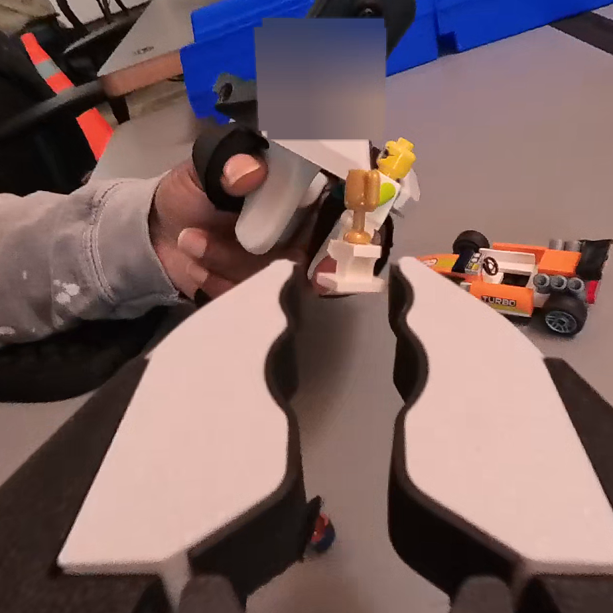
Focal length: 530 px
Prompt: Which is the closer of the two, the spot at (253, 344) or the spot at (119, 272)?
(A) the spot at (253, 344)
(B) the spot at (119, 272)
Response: A

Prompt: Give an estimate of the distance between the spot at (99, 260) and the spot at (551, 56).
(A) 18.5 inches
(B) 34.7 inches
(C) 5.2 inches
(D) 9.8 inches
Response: A

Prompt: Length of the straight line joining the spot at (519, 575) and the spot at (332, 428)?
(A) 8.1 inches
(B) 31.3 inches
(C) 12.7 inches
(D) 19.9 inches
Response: A

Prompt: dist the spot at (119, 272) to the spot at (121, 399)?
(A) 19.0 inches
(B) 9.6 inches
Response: B

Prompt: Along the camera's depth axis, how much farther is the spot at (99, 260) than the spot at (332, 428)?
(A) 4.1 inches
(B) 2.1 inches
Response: B

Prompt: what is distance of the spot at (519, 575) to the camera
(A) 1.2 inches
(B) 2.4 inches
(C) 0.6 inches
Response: B

